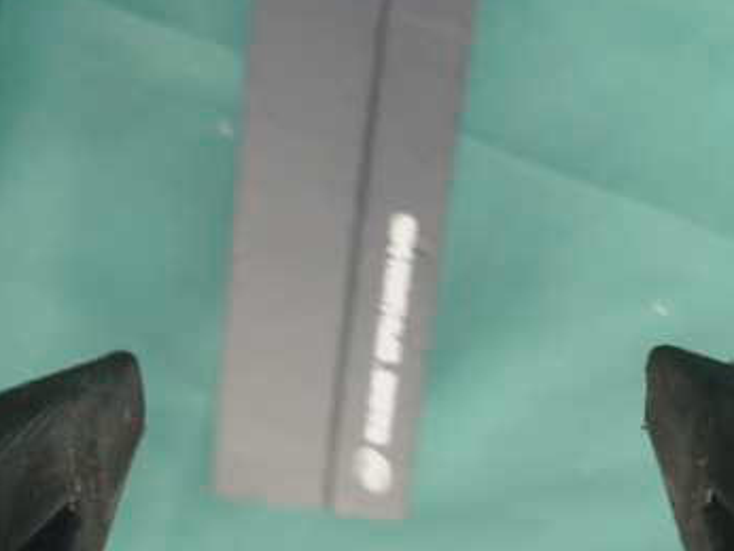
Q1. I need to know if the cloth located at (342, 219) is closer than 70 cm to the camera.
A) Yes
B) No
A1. A)

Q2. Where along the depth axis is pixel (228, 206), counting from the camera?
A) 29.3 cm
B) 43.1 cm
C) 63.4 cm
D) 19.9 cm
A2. B)

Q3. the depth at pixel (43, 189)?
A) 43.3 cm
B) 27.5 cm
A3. A)

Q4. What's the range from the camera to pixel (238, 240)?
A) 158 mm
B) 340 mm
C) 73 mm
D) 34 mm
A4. B)

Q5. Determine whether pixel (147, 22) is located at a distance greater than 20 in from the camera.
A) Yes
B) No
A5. B)

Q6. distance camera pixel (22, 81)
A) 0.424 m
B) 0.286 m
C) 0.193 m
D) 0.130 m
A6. A)

